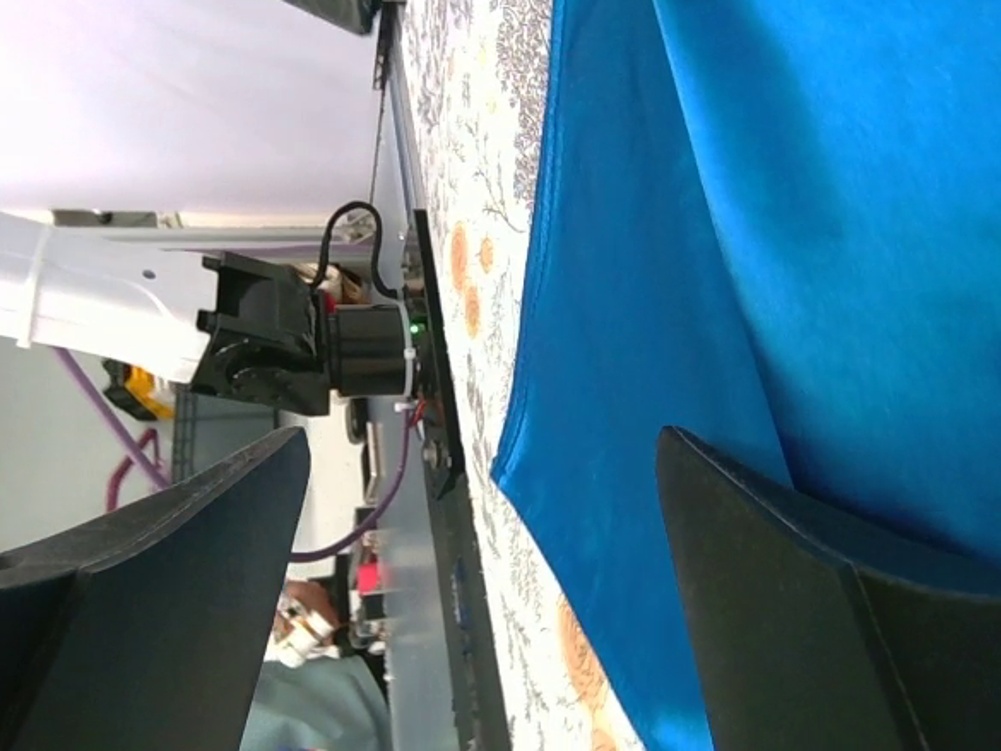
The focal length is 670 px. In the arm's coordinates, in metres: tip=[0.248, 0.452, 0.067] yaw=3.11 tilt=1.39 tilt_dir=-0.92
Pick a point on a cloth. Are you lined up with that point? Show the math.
Cloth: pixel (787, 149)
Going straight down, the gripper lands at: (674, 433)
Error right in the picture ~ 0.042 m
Error up in the picture ~ 0.056 m
Picture right, in the arm's axes = (cos(yaw), sin(yaw)) = (cos(3.11), sin(3.11)) = (-1.000, 0.032)
Picture up, in the arm's axes = (-sin(yaw), cos(yaw)) = (-0.032, -1.000)
Move = error right * picture right + error up * picture up = 0.042 * (-1.000, 0.032) + 0.056 * (-0.032, -1.000) = (-0.044, -0.055) m
Target = tip + move = (0.248, 0.452) + (-0.044, -0.055) = (0.204, 0.397) m
Length of the move = sqrt((-0.044)**2 + (-0.055)**2) = 0.070 m
Lined up (within 0.02 m)? 0.070 >= 0.02, so no
